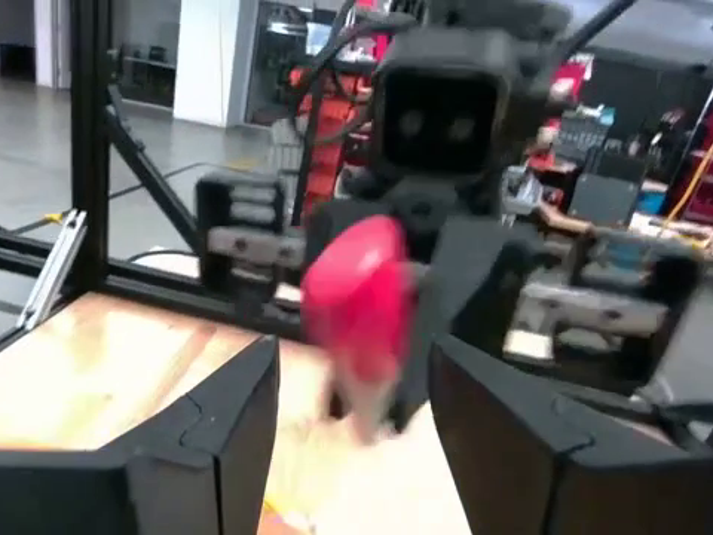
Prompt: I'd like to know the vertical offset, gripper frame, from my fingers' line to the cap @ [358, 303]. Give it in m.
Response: up: 0.020

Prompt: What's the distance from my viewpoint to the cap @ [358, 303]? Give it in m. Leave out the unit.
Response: 0.086

